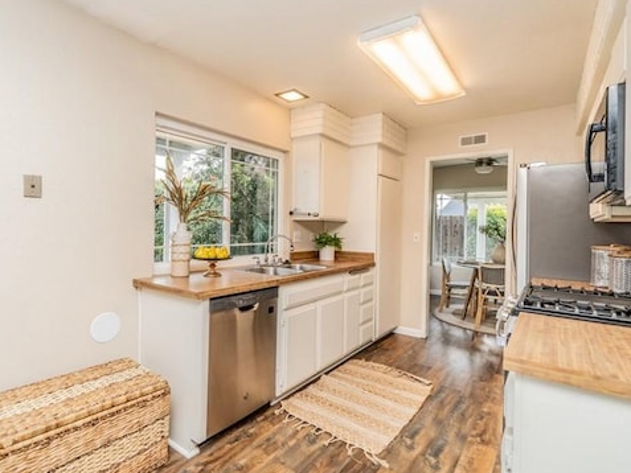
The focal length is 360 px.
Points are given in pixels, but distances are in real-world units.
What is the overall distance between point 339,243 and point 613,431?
301 centimetres

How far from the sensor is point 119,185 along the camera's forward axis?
2.12 meters

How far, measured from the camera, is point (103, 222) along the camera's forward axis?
6.69ft

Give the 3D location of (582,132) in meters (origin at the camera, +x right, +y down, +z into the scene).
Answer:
(2.34, -0.93, 3.35)

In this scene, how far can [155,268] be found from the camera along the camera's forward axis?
8.01ft

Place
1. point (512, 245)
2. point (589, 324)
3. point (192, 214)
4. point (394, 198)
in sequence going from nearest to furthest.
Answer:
1. point (589, 324)
2. point (192, 214)
3. point (512, 245)
4. point (394, 198)

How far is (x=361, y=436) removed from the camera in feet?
7.30

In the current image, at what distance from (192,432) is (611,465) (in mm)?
1826

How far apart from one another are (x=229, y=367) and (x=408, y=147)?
3358 millimetres

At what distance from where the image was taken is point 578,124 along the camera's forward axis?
3.25 m

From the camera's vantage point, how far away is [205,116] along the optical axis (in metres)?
2.66

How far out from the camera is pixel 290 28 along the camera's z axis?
213cm

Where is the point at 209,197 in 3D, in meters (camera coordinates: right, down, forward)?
(-0.87, -0.32, 2.83)

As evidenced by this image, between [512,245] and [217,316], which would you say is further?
[512,245]

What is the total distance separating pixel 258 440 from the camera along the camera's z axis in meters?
2.13

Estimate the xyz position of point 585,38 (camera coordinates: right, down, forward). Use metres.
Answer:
(1.65, -1.23, 2.31)

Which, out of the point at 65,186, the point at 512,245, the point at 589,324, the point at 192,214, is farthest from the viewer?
the point at 512,245

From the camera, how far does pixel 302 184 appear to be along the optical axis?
3624 millimetres

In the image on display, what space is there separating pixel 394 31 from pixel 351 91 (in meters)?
1.09

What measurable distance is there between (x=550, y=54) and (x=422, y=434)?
2640mm

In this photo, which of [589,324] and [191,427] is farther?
[191,427]

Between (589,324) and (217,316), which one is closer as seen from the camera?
(589,324)

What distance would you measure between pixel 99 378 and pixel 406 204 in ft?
11.9
